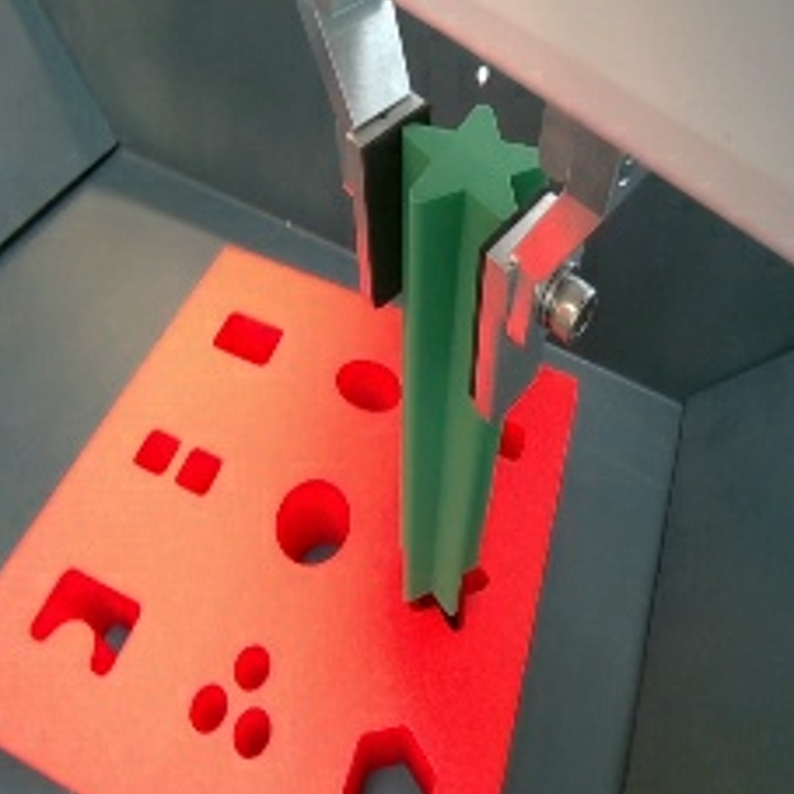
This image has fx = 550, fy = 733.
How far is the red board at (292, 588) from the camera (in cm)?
24.9
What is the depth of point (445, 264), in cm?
13.7
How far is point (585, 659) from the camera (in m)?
0.29
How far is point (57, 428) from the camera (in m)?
0.34
